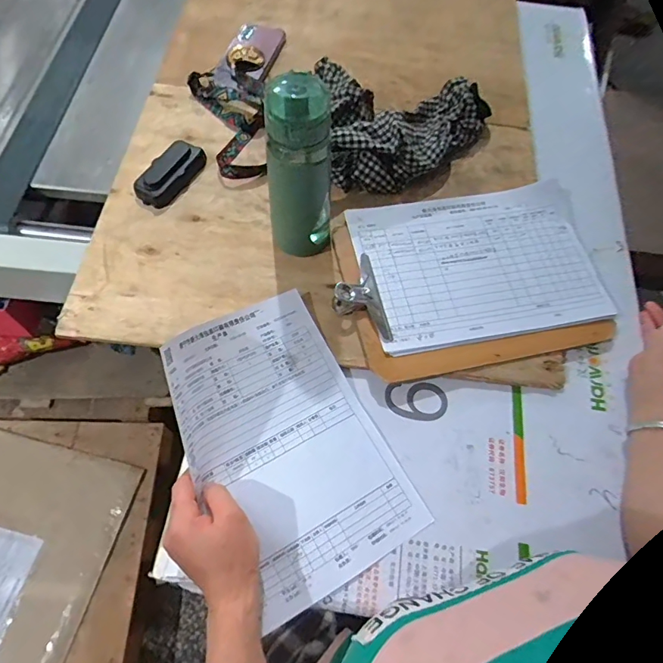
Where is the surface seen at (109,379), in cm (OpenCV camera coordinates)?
(-56.8, 12.3, 114.7)

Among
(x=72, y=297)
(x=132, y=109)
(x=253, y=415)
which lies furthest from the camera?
(x=132, y=109)

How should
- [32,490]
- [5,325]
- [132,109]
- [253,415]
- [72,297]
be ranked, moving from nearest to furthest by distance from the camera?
[253,415] → [72,297] → [132,109] → [5,325] → [32,490]

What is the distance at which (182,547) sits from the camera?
1.244ft

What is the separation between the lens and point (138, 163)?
61.7 cm

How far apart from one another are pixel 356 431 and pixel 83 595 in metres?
1.006

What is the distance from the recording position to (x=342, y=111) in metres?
0.602

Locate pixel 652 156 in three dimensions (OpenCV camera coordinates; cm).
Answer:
(43.3, -23.6, 60.5)

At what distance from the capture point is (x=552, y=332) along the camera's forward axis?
21.05 inches

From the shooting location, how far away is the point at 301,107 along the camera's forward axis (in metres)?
0.395

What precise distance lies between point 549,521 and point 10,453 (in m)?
1.309

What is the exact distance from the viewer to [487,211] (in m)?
0.604

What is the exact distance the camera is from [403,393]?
1.694 feet

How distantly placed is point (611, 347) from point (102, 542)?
3.921ft

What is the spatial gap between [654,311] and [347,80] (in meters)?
0.496

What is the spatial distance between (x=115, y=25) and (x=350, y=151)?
570mm

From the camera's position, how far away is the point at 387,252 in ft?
1.864

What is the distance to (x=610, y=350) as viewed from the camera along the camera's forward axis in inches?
21.10

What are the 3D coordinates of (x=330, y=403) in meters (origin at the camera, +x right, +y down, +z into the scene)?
(-0.001, 0.080, 0.497)

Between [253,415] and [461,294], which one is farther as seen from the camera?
[461,294]

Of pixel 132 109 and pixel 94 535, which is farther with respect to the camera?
pixel 94 535

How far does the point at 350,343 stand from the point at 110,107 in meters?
0.576

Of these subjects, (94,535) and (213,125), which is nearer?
(213,125)
